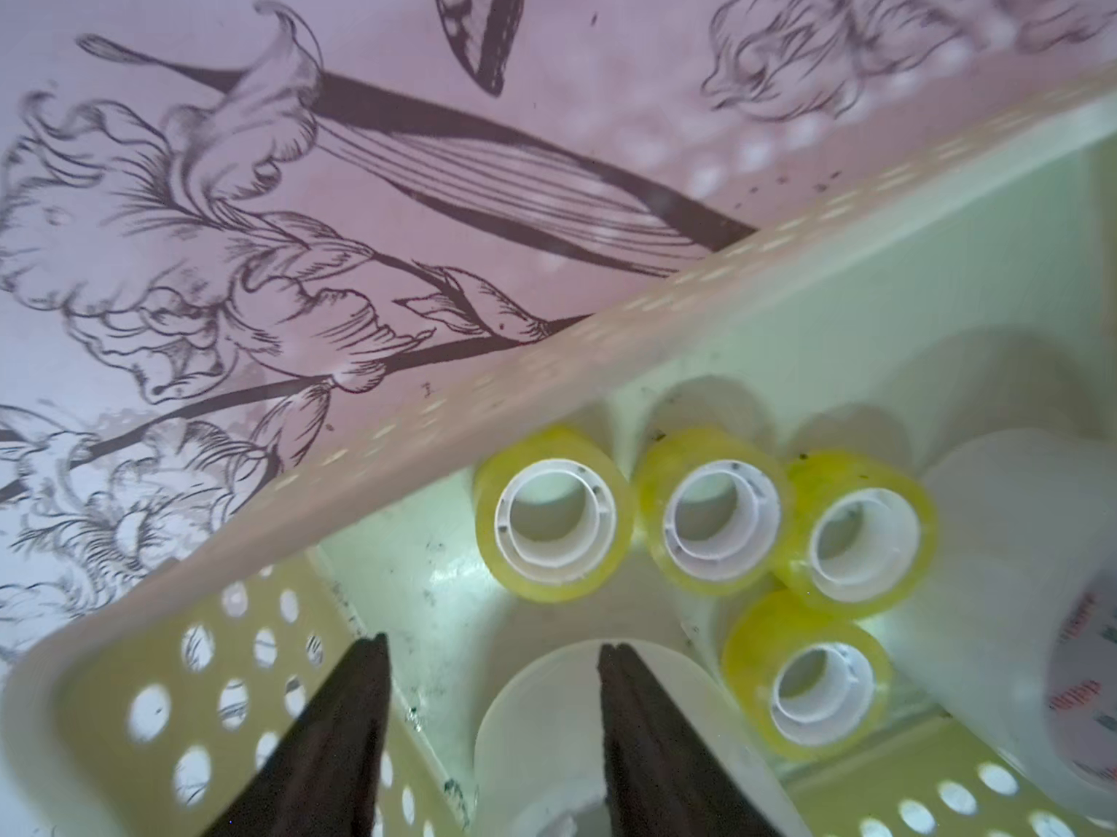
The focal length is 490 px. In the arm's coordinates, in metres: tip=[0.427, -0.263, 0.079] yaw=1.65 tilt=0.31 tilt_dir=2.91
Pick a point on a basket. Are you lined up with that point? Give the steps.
Basket: at (997, 283)
Going straight down, the gripper lands at: (479, 546)
Offset right in the image: about 0.165 m
Offset up in the image: about 0.070 m
Image right, in the arm's axes = (cos(yaw), sin(yaw)) = (cos(1.65), sin(1.65)) = (-0.079, 0.997)
Image up, in the arm's axes = (-sin(yaw), cos(yaw)) = (-0.997, -0.079)
Move = offset right * image right + offset up * image up = 0.165 * (-0.079, 0.997) + 0.070 * (-0.997, -0.079) = (-0.083, 0.159) m
Goal = tip + move = (0.427, -0.263) + (-0.083, 0.159) = (0.344, -0.104) m
Distance to move = sqrt((-0.083)^2 + 0.159^2) = 0.179 m
Lined up (within 0.02 m)? 0.179 >= 0.02, so no
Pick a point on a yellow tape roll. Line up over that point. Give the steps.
Yellow tape roll: at (554, 568)
Going straight down, the gripper lands at: (479, 546)
Offset right in the image: about 0.022 m
Offset up in the image: about -0.009 m
Image right, in the arm's axes = (cos(yaw), sin(yaw)) = (cos(1.65), sin(1.65)) = (-0.079, 0.997)
Image up, in the arm's axes = (-sin(yaw), cos(yaw)) = (-0.997, -0.079)
Move = offset right * image right + offset up * image up = 0.022 * (-0.079, 0.997) + (-0.009) * (-0.997, -0.079) = (0.007, 0.023) m
Goal = tip + move = (0.427, -0.263) + (0.007, 0.023) = (0.434, -0.240) m
Distance to move = sqrt(0.007^2 + 0.023^2) = 0.024 m
Lined up before moving (within 0.02 m)? 0.024 >= 0.02, so no
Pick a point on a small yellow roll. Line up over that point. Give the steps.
Small yellow roll: at (715, 565)
Going straight down, the gripper lands at: (479, 546)
Offset right in the image: about 0.073 m
Offset up in the image: about -0.011 m
Image right, in the arm's axes = (cos(yaw), sin(yaw)) = (cos(1.65), sin(1.65)) = (-0.079, 0.997)
Image up, in the arm's axes = (-sin(yaw), cos(yaw)) = (-0.997, -0.079)
Move = offset right * image right + offset up * image up = 0.073 * (-0.079, 0.997) + (-0.011) * (-0.997, -0.079) = (0.005, 0.074) m
Goal = tip + move = (0.427, -0.263) + (0.005, 0.074) = (0.432, -0.189) m
Distance to move = sqrt(0.005^2 + 0.074^2) = 0.074 m
Lined up before moving (within 0.02 m)? 0.074 >= 0.02, so no
